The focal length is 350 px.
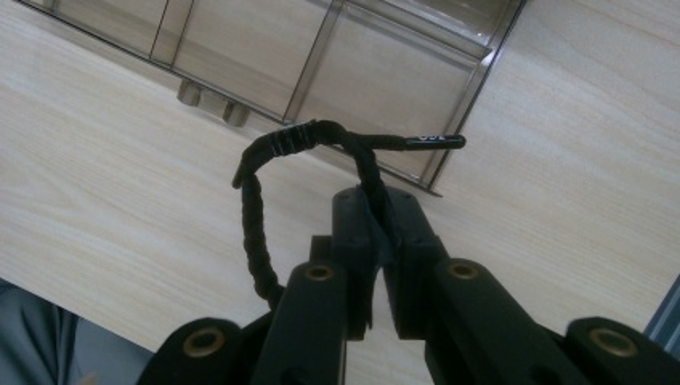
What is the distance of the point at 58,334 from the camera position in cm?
27.7

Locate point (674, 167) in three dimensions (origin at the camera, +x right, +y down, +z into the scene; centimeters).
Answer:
(15.7, -1.2, 16.3)

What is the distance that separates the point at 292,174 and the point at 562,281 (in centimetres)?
14.8

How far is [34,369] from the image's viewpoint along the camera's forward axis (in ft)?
0.88

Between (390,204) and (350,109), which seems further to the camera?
(350,109)

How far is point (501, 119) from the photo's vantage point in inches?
6.64

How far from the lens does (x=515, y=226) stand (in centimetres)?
17.4

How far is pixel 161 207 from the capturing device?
0.631 feet

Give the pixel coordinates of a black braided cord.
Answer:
[255,233]

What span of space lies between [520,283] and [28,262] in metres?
0.28

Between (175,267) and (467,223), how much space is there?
0.16 meters

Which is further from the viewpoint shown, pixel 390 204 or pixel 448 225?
pixel 448 225

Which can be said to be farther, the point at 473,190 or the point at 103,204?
the point at 103,204

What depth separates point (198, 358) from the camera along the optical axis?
53 millimetres

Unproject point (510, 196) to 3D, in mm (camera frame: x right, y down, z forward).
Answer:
(85, 2, 173)

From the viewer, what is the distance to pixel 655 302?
0.17 m

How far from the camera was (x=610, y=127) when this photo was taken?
0.16 metres

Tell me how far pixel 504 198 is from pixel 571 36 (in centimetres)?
8.1
